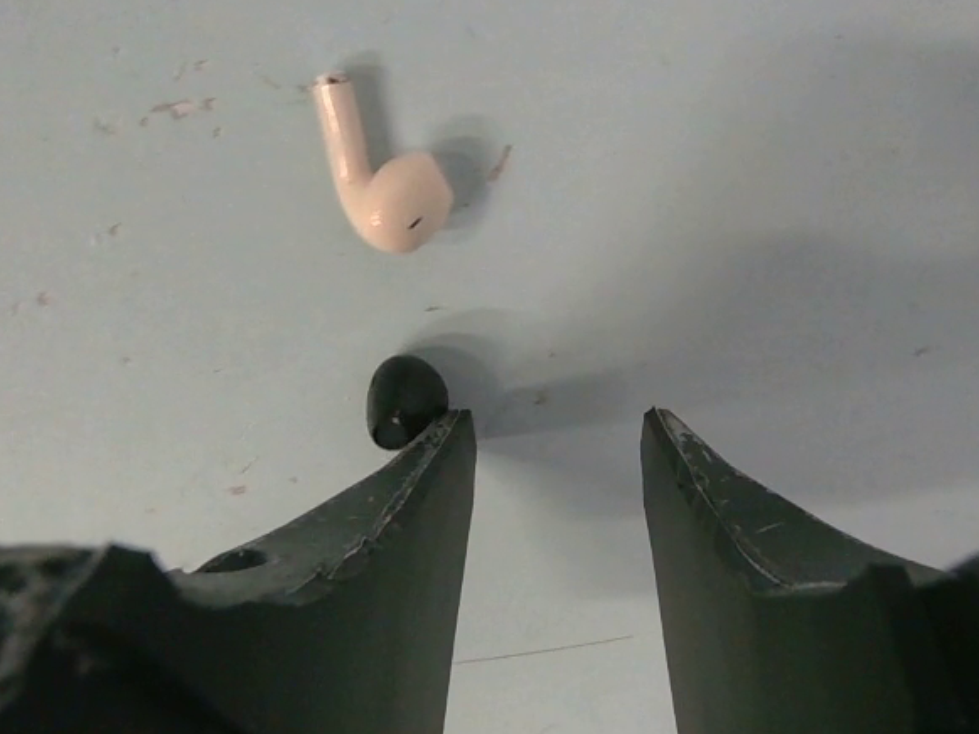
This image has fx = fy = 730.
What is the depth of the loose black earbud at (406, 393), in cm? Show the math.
Physical span: about 1.7 cm
Opposite edges: (367, 427), (436, 369)
Span in the image = sqrt((436 - 367)^2 + (427 - 369)^2) = 90 px
Distance from the camera = focal length * physical span / span in the image = 730 * 1.7 / 90 = 13.8 cm
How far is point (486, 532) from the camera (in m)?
0.16
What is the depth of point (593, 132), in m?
0.14
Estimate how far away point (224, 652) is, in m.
0.05
